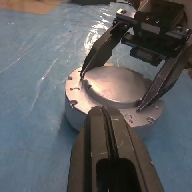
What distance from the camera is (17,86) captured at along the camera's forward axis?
0.193m

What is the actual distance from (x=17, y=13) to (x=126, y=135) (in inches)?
21.09

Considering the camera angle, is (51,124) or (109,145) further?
(51,124)

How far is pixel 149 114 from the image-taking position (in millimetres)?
134

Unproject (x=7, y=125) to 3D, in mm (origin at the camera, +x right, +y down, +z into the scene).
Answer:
(-86, 28, 145)

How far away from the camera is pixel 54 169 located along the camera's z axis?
0.407ft

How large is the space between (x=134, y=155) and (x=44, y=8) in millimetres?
619

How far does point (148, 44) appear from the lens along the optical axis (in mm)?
173

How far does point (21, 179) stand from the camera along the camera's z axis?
113mm

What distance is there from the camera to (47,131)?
14.9 centimetres

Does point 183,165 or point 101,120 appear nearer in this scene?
point 101,120

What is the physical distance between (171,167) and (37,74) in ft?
0.640

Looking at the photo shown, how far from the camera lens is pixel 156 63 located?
180 mm

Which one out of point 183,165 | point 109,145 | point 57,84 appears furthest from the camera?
point 57,84

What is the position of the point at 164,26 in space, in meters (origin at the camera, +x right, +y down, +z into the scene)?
(0.062, -0.063, 0.146)

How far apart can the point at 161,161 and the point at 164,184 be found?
0.069ft

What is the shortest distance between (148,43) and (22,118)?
0.156 meters

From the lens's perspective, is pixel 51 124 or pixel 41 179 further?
pixel 51 124

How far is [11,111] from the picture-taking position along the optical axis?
0.159 m

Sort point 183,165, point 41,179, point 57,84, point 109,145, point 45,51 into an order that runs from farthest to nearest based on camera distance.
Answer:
point 45,51 → point 57,84 → point 183,165 → point 41,179 → point 109,145

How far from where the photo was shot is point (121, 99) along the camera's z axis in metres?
0.134

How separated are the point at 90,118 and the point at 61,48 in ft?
0.830

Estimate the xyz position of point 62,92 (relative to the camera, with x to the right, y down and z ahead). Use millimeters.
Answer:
(-42, -4, 197)
